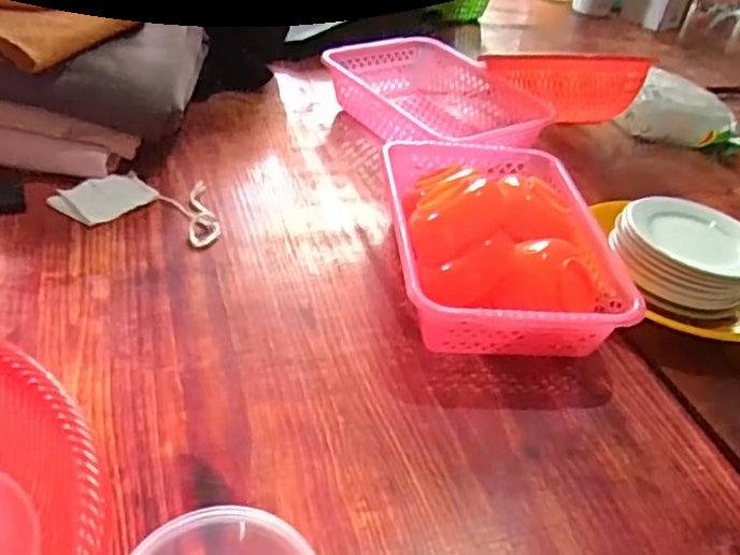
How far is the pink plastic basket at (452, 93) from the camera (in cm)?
98.7
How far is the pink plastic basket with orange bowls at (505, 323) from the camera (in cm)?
71.1
